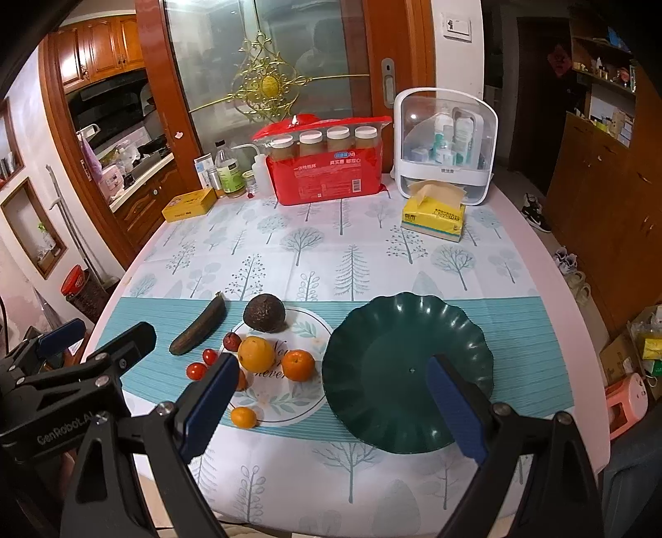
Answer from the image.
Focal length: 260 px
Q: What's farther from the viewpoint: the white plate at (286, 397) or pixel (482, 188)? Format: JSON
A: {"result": "pixel (482, 188)"}
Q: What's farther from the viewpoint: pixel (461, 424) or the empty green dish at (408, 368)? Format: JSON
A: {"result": "empty green dish at (408, 368)"}
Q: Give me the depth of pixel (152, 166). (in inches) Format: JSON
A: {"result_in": 53.4}
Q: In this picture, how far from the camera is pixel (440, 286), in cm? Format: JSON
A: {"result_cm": 42.1}
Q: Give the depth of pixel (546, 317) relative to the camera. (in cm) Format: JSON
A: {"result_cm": 33.9}
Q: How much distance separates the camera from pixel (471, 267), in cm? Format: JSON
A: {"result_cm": 44.0}
